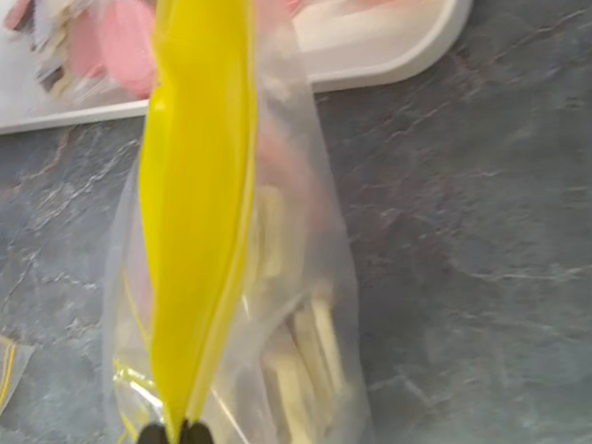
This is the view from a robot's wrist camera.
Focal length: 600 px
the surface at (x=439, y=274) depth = 22.7 cm
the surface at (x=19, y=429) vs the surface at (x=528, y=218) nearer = The surface at (x=528, y=218)
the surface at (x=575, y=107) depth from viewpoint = 20.7 cm
